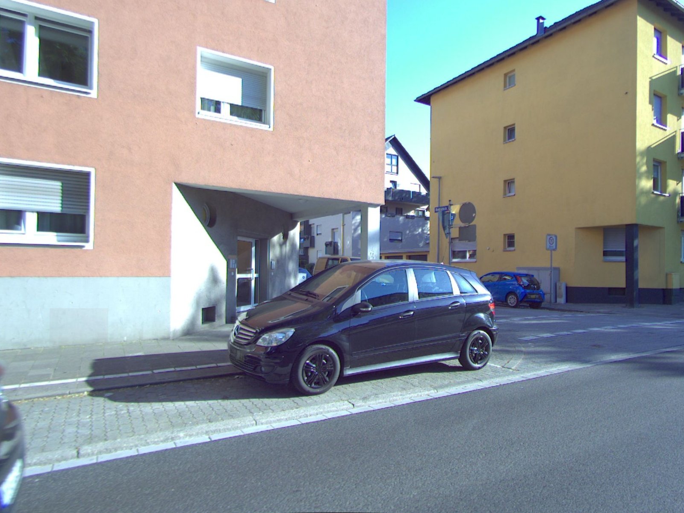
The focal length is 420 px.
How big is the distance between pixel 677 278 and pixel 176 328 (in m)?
22.0

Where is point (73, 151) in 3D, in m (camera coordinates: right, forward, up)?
(-4.75, 7.41, 1.79)

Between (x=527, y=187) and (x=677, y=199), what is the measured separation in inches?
246

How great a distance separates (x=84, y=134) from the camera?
7.53 m

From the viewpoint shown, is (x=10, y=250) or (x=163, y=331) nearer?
(x=10, y=250)

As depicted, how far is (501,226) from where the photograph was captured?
75.1 ft

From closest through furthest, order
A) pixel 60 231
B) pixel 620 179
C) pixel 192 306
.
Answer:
pixel 60 231 → pixel 192 306 → pixel 620 179

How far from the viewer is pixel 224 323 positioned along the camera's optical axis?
9.64 metres

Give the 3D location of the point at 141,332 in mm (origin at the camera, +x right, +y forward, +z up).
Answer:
(-3841, 8003, -1397)

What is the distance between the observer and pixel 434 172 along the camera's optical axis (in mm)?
27361

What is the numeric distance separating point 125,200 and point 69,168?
3.45ft

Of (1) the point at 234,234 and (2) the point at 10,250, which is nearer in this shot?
(2) the point at 10,250

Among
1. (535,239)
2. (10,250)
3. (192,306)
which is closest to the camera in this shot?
(10,250)

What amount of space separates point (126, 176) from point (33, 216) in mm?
1707

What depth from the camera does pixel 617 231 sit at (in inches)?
761

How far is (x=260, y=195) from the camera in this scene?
11.5 m

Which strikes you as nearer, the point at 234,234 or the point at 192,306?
the point at 192,306

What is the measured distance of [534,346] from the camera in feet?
26.9

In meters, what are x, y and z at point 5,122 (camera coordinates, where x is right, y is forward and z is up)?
(-5.61, 6.96, 2.15)

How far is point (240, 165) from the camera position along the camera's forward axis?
892cm

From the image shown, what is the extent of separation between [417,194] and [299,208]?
3386cm

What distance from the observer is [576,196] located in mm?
19381

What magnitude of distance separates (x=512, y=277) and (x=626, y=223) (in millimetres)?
5357
